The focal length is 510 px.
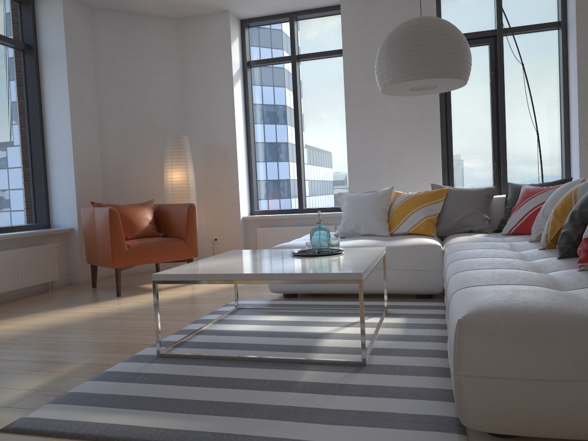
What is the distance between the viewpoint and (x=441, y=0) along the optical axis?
5.71 metres

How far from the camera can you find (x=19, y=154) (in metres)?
5.17

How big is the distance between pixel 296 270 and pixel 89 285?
3475 mm

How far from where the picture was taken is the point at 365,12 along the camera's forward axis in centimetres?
549

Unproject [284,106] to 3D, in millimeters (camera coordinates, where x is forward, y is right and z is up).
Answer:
(6274, -117, 1404)

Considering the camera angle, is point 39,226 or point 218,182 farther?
point 218,182

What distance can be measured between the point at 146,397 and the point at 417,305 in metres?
2.06

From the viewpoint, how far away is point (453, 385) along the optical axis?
1591mm

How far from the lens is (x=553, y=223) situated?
2919 mm

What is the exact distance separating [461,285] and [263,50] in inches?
195

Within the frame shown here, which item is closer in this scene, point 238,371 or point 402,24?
point 238,371

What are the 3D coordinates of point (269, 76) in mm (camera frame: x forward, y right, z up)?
(6301, -302, 1780)

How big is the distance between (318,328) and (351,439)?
1403 mm

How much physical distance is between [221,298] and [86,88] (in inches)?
115

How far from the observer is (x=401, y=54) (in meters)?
3.03

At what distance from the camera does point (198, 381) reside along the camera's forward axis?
225 cm

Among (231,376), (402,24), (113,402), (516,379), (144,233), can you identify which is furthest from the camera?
(144,233)

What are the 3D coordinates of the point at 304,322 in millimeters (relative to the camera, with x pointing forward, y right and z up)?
(3213, 67, -643)

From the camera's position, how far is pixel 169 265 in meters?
6.06

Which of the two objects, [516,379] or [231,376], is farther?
[231,376]

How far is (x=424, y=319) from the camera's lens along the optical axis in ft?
10.3

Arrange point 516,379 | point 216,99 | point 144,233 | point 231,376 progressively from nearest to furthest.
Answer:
point 516,379 < point 231,376 < point 144,233 < point 216,99

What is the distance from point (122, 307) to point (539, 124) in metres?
4.62
